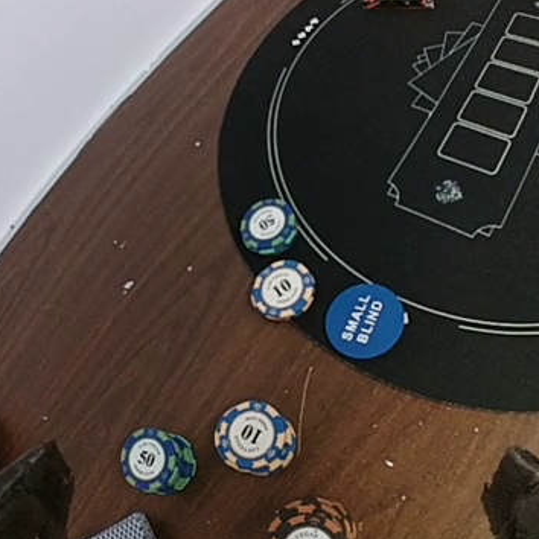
[request] I'm curious how wide the teal poker chip at <267, 227> is. Give it in cm. Answer in a sentence.
[reply] To grasp the teal poker chip at <267, 227>, the gripper must open about 4.0 centimeters.
[request] whats closer to the camera the teal poker chip at <267, 227> or the blue button at <366, 317>
Answer in a sentence.
[reply] Out of the teal poker chip at <267, 227> and the blue button at <366, 317>, closest to the camera is the blue button.
[request] To pick up the blue button at <366, 317>, how wide is it across? Give it in cm. Answer in a sentence.
[reply] The blue button at <366, 317> is approximately 4.8 centimeters in width.
